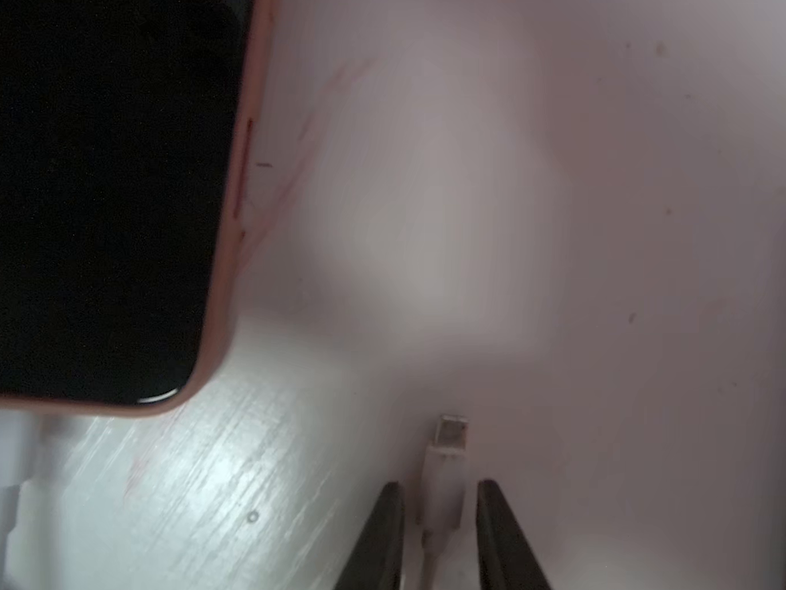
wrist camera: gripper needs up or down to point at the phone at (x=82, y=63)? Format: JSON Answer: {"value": "up"}
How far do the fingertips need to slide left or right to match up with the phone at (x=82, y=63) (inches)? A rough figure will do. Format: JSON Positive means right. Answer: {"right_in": -3}
